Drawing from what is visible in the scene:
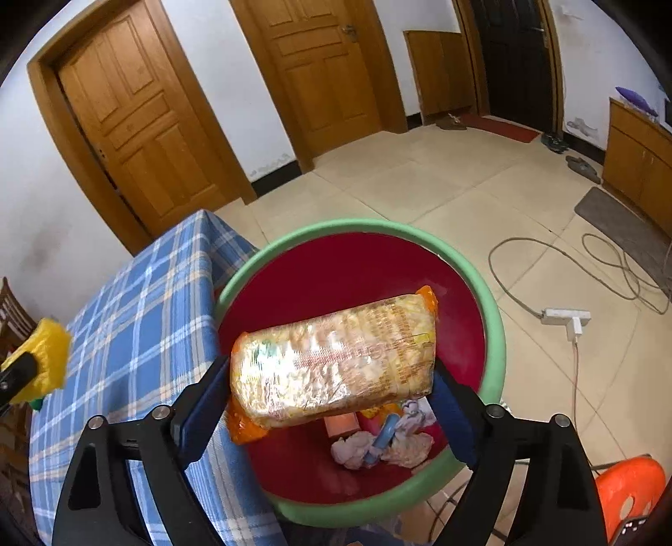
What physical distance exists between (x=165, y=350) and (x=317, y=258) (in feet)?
0.565

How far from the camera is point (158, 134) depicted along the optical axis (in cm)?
123.5

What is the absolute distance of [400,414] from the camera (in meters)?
0.304

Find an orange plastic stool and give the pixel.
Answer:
[630, 491]

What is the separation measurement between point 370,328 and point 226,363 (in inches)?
2.47

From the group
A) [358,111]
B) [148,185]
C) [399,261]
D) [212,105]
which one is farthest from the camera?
[358,111]

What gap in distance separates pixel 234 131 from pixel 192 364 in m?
1.608

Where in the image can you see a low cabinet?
(639, 156)

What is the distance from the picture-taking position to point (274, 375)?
95 mm

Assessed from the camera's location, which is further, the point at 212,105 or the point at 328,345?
the point at 212,105

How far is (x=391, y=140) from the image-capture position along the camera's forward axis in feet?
5.638

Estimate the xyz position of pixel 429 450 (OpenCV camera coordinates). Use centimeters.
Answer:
(12.3, 20.4, 26.0)

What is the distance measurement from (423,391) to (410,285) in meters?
0.170

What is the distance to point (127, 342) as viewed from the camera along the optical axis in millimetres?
207

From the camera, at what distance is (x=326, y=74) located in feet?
4.760

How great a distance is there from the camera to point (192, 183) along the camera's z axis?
1576 millimetres

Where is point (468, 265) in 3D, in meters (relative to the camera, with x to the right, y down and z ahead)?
(0.095, -0.015, 0.161)

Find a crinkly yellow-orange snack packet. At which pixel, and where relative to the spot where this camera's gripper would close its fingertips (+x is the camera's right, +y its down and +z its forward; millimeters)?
[332, 365], offset (0, -7, -34)

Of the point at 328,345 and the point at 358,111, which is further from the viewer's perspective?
the point at 358,111

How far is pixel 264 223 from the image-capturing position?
55.38 inches
